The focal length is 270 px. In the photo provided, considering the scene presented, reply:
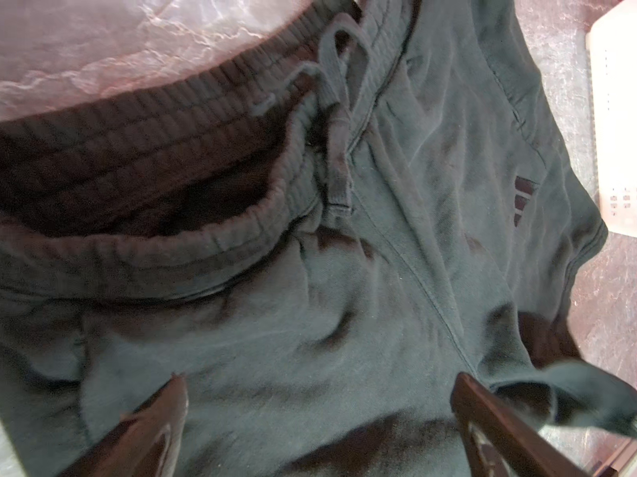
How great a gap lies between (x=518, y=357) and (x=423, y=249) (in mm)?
158

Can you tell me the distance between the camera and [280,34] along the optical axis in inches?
6.56

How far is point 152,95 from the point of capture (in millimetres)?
136

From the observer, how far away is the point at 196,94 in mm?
146

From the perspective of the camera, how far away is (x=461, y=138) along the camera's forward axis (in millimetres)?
229

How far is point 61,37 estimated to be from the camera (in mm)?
125

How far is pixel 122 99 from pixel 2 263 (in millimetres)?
81

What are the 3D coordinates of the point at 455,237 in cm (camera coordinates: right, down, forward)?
(10.9, 0.0, 21.3)

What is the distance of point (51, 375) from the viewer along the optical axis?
11.3 centimetres

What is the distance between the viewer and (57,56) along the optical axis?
125mm

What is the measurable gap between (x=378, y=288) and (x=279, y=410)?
89mm

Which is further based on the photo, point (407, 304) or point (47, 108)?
point (407, 304)

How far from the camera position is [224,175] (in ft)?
0.497

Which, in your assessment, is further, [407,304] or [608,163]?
[608,163]

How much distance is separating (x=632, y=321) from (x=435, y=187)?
0.605m

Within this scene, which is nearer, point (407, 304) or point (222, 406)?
point (222, 406)

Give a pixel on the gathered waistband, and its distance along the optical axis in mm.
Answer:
[139, 182], 132 mm

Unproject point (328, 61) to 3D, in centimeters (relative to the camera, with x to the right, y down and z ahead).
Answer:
(0.6, -9.4, 15.1)
